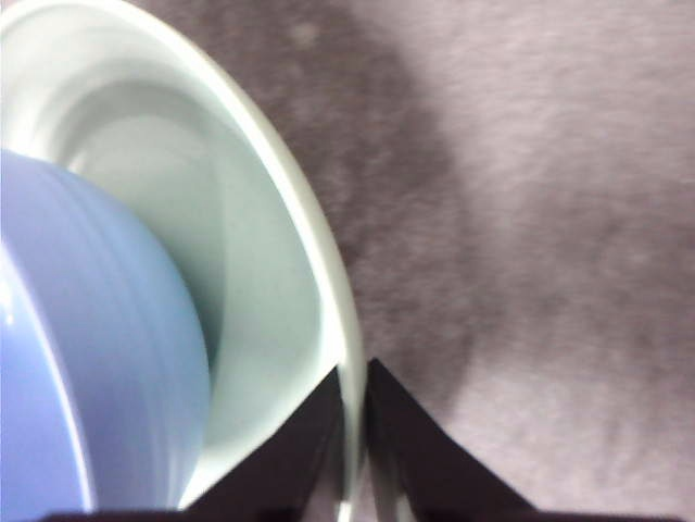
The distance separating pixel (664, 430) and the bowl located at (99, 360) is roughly 11.9 centimeters.
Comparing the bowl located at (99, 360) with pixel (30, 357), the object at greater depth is pixel (30, 357).
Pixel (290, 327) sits 13.6 centimeters from the camera.
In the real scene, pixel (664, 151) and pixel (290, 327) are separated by 9.8 centimeters, point to point.
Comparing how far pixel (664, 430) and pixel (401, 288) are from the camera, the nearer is pixel (664, 430).
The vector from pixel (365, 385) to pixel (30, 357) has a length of 11.2 centimeters.
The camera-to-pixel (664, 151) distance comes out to 10.2 centimeters.
